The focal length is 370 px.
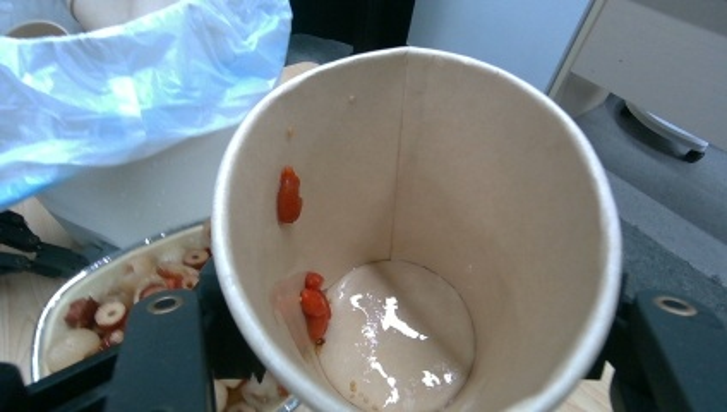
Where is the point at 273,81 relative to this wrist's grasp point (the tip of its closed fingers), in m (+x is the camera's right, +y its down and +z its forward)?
(-0.077, -0.102, 0.173)

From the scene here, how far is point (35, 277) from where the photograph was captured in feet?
1.120

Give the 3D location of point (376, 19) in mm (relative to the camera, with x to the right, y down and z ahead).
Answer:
(57, -768, 1535)

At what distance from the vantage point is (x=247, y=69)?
269 millimetres

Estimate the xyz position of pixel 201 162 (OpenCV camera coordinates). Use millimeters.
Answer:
(-132, -36, 305)

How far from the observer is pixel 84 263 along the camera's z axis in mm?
337

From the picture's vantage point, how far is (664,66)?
1.107 metres

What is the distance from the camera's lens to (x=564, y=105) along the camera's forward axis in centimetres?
153.4

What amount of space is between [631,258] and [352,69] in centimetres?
142.1

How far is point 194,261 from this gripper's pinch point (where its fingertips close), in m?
0.168

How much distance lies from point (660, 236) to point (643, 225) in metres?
0.058

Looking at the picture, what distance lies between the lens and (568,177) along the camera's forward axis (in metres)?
0.082

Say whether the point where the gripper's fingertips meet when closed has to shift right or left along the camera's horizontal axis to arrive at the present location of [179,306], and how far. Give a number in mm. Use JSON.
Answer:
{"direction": "left", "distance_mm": 41}

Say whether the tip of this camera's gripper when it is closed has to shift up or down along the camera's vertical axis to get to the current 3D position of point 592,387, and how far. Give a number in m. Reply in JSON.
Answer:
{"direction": "down", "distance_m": 0.155}

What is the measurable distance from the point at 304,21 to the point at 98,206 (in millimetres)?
1663

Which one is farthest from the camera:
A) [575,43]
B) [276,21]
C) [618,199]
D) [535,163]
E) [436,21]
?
[436,21]

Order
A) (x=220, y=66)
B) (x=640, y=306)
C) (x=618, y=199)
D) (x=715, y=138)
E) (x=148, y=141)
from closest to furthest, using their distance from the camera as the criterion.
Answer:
(x=640, y=306), (x=148, y=141), (x=220, y=66), (x=715, y=138), (x=618, y=199)

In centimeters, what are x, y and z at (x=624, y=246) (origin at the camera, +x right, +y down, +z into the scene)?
(87.1, 13.5, 122.8)

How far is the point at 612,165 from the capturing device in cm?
150.3

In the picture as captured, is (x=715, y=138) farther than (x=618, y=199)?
No

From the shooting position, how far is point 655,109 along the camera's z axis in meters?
1.173

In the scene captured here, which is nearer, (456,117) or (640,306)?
(640,306)

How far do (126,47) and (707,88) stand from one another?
1.418 metres

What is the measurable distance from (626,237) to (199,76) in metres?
1.442

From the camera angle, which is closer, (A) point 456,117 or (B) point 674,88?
(A) point 456,117

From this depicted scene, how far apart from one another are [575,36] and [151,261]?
1459 millimetres

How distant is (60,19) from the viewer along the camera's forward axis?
321 millimetres
